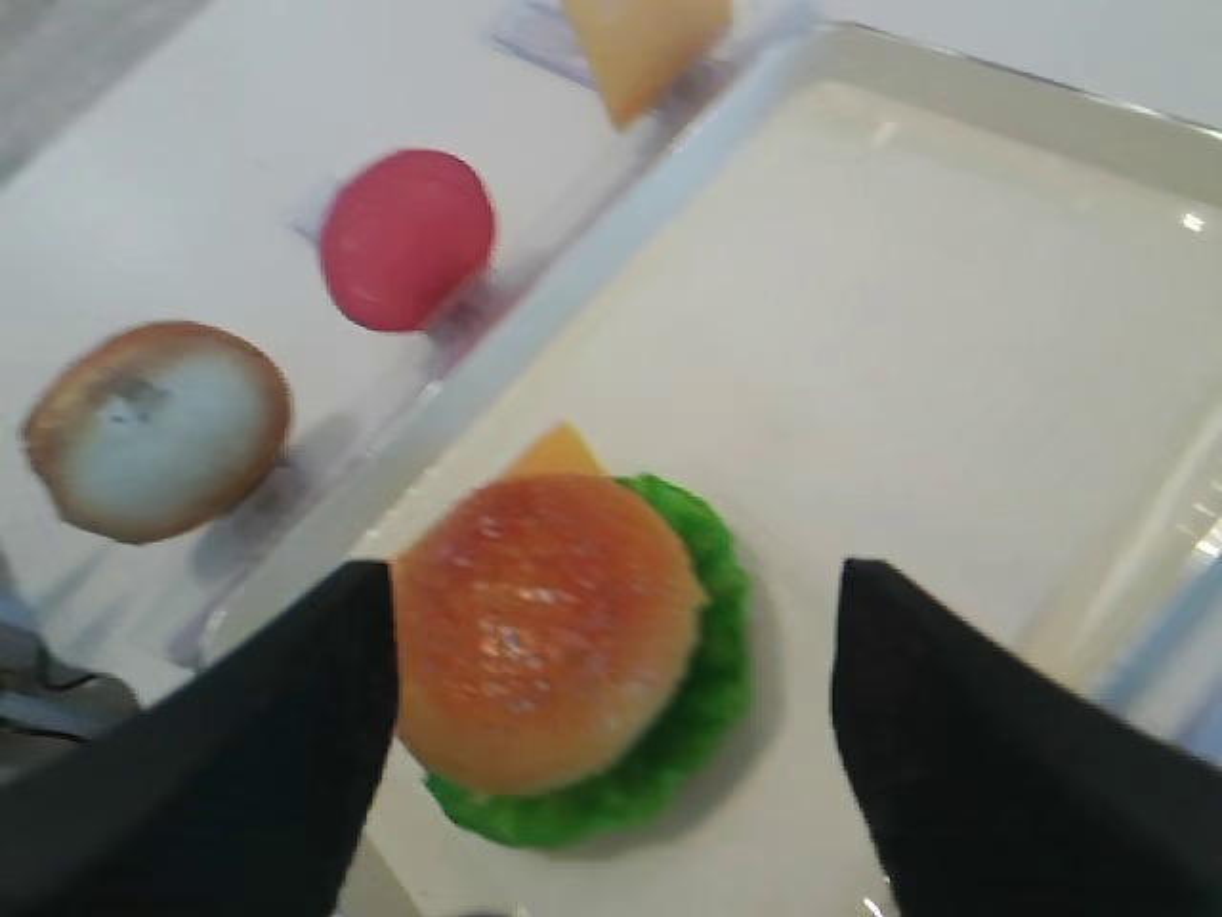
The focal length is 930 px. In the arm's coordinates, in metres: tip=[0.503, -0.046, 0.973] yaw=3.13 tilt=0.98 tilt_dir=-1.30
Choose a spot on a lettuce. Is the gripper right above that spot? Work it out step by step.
Lettuce: at (625, 797)
Where the gripper would land: (854, 825)
Offset right in the image ≈ -0.059 m
Offset up in the image ≈ 0.006 m
Image right, in the arm's axes = (cos(yaw), sin(yaw)) = (cos(3.13), sin(3.13)) = (-1.000, 0.012)
Image up, in the arm's axes = (-sin(yaw), cos(yaw)) = (-0.012, -1.000)
Move = offset right · image right + offset up · image up = -0.059 · (-1.000, 0.012) + 0.006 · (-0.012, -1.000) = (0.059, -0.007) m
Target = tip + move = (0.503, -0.046) + (0.059, -0.007) = (0.562, -0.053) m
Distance to move = √(0.059² + (-0.007)²) = 0.059 m
Lined up (within 0.02 m)? 0.059 ≥ 0.02, so no
